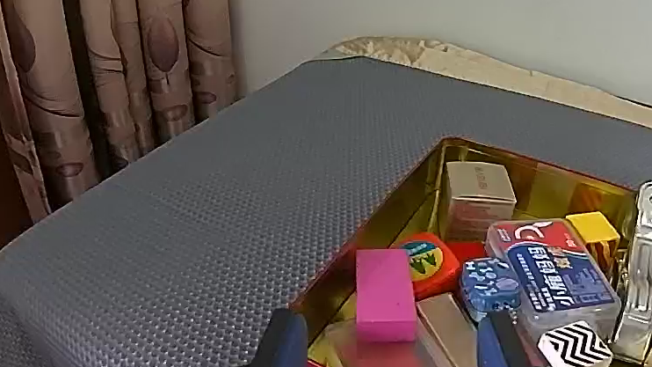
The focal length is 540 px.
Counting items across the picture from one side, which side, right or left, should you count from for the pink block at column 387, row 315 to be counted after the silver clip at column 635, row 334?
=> right
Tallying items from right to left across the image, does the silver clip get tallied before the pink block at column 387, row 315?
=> yes
